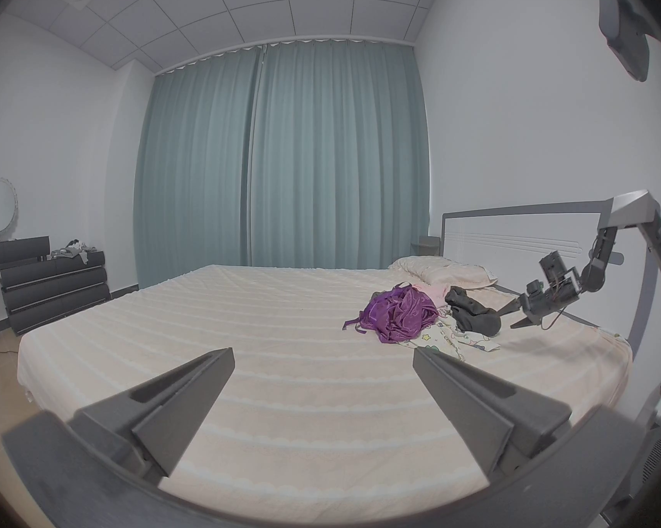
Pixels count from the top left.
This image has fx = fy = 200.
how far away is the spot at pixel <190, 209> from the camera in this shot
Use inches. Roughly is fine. approx. 68 inches
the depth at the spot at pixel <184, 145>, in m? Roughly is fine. approx. 1.61 meters
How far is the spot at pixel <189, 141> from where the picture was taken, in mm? approx. 1601 millimeters
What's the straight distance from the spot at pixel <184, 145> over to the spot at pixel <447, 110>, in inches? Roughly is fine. approx. 101 inches
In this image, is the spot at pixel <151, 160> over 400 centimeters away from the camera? no
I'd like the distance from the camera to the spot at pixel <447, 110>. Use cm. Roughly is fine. approx. 125 centimeters
